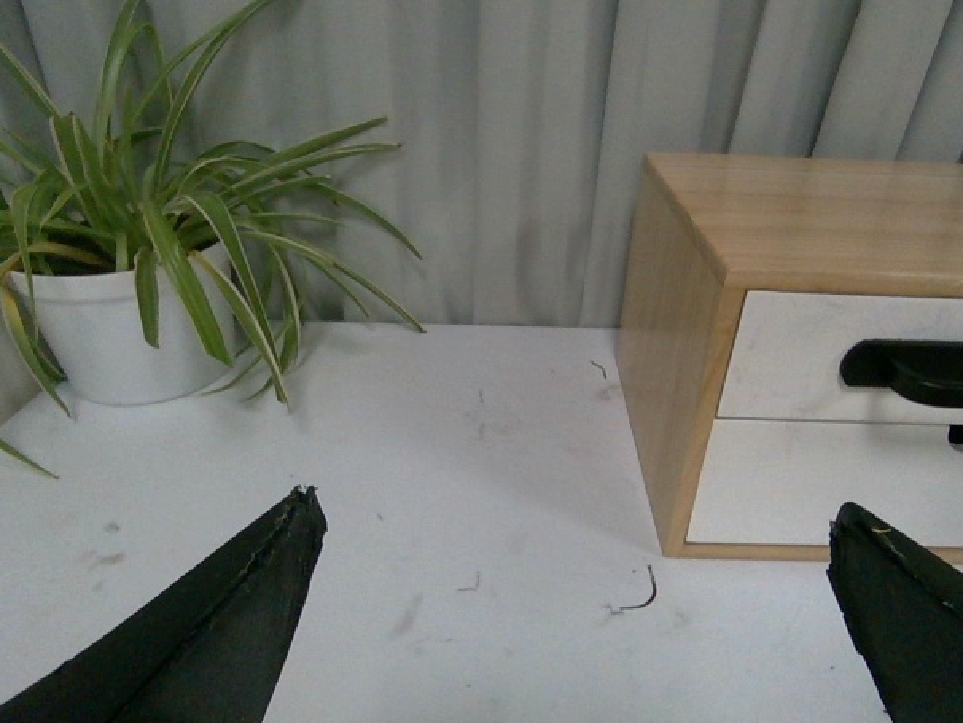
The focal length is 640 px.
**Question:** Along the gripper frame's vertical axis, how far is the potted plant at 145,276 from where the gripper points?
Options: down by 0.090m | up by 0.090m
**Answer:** down by 0.090m

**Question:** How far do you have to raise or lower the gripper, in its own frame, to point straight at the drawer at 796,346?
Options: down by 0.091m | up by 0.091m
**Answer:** down by 0.091m

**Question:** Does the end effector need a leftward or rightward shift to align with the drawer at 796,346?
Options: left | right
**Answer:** right

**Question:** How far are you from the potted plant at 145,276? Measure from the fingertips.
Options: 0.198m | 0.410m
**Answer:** 0.410m

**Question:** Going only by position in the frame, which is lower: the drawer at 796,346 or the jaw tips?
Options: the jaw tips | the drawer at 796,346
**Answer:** the jaw tips

